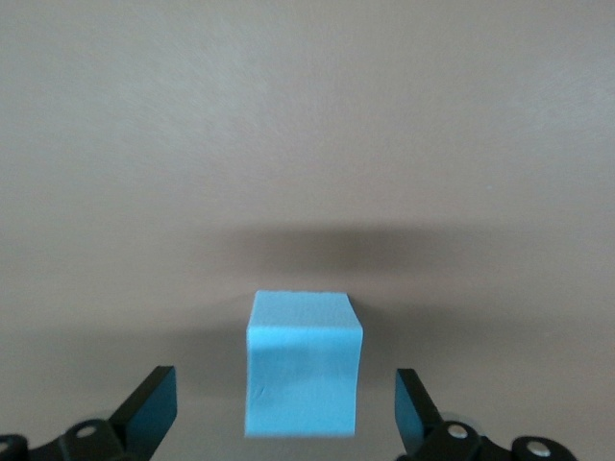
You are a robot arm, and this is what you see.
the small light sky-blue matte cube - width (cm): 5.6
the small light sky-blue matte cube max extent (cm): 8.0
